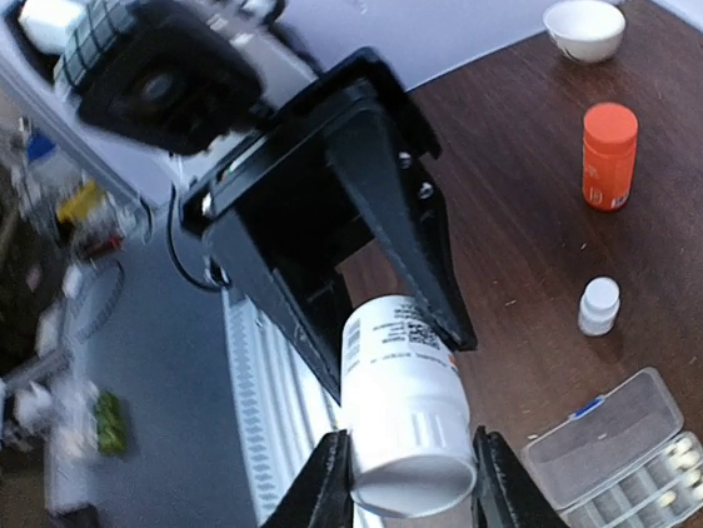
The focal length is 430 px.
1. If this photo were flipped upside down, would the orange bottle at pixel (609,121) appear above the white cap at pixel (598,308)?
no
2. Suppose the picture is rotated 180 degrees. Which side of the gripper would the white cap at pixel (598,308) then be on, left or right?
left
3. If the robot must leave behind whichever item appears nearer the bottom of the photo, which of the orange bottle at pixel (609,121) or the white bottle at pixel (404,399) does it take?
the orange bottle
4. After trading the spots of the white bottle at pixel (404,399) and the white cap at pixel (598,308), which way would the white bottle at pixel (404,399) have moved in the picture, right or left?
right
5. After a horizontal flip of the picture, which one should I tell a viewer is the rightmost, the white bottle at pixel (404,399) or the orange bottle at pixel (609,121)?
the white bottle
